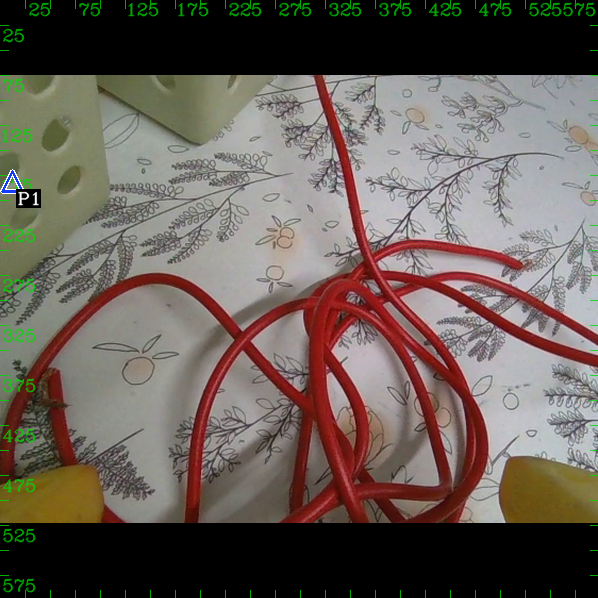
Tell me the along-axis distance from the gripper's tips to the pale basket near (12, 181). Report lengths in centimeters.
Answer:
2.5 cm
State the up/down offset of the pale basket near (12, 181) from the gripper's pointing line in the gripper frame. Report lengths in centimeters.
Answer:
up 6.2 cm
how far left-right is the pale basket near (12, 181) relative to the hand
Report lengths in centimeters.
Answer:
left 6.3 cm
